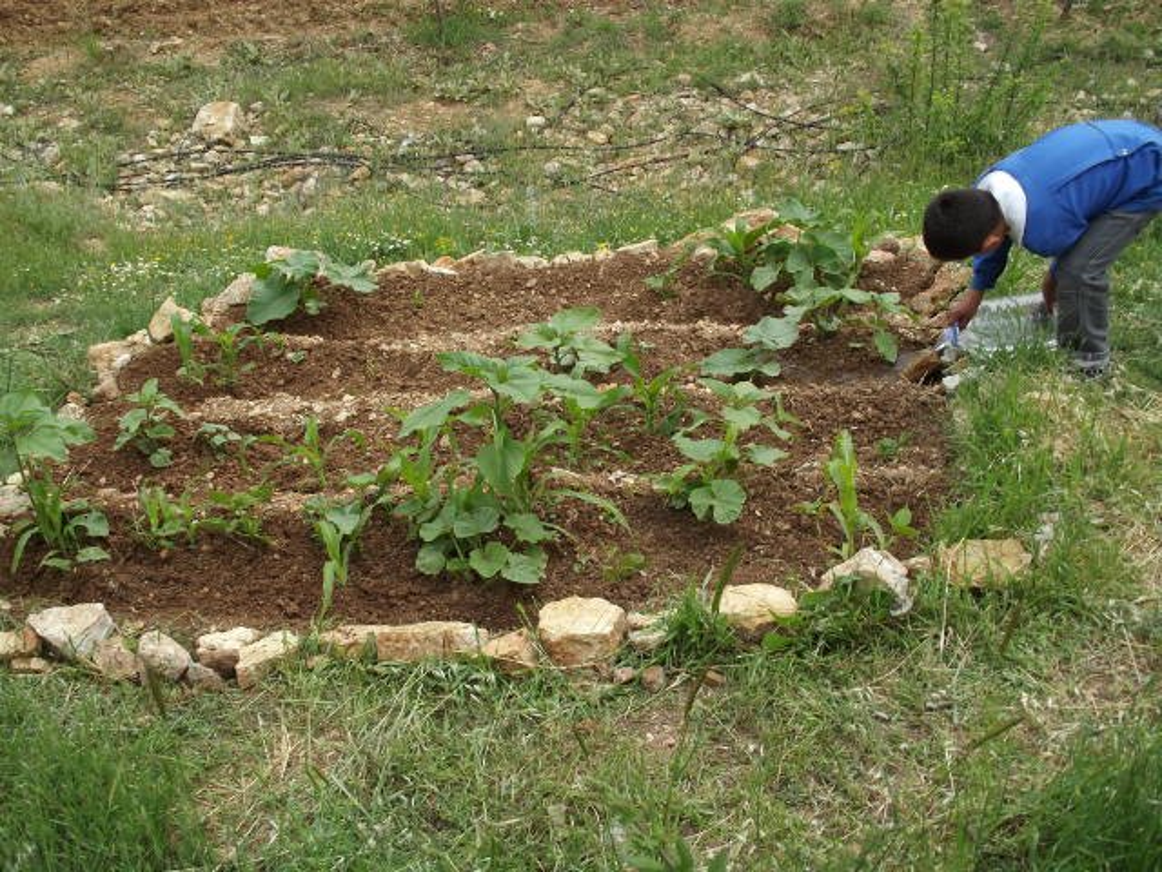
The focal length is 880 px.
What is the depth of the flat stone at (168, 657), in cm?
254.7
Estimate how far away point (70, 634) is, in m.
2.615
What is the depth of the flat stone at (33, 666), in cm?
258.2
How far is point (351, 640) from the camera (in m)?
2.580
